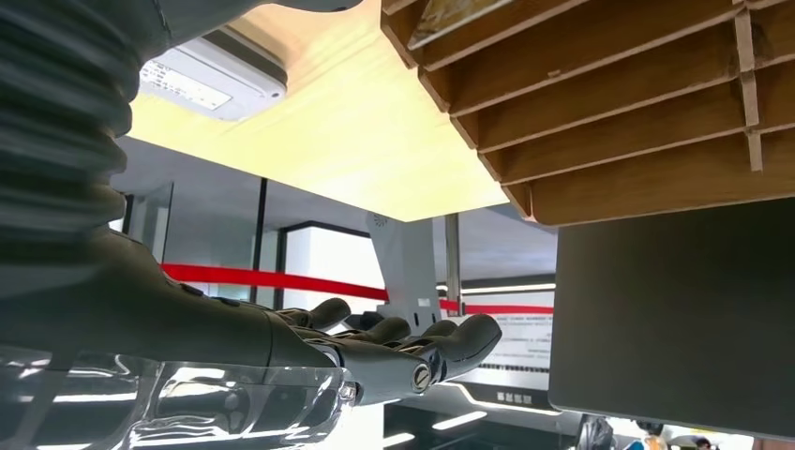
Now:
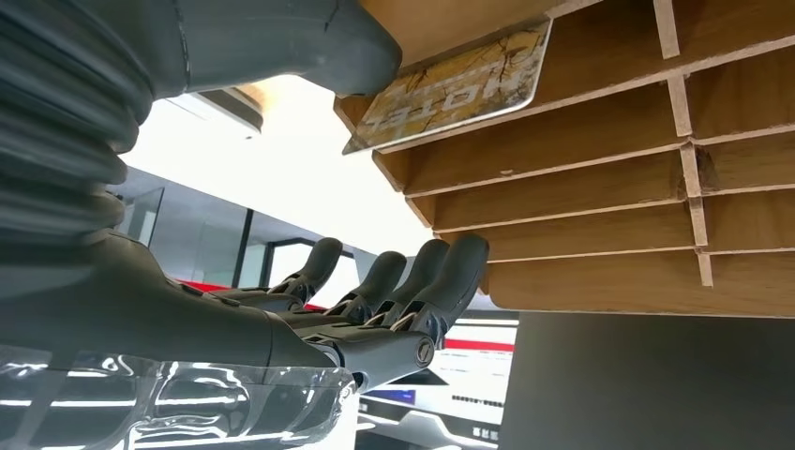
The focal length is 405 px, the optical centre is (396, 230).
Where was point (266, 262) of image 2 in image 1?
[280, 248]
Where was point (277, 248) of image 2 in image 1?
[290, 234]
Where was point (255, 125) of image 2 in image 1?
[282, 82]
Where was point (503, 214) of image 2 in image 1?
[549, 121]
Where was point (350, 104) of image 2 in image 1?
[396, 19]
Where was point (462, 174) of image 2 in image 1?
[509, 83]
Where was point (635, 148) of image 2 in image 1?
[687, 24]
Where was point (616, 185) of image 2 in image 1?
[664, 73]
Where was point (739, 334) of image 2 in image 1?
[784, 227]
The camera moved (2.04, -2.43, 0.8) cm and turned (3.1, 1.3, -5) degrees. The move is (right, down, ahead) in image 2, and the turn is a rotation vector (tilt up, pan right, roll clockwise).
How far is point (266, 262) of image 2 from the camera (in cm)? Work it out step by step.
Match in image 1: (280, 248)
Lens distortion: small
Corrected for the turn = (280, 248) rotated by (-3.1, -1.3, 5) degrees = (268, 259)
Parallax in y = 259 − 262 = -3 px, too small to triangulate
Depth ≈ 382.1 cm
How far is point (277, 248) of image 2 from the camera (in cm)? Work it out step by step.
Match in image 1: (290, 234)
Lens distortion: small
Corrected for the turn = (290, 234) rotated by (-3.1, -1.3, 5) degrees = (279, 246)
Parallax in x = 279 − 277 = 2 px, too small to triangulate
Depth ≈ 376.6 cm
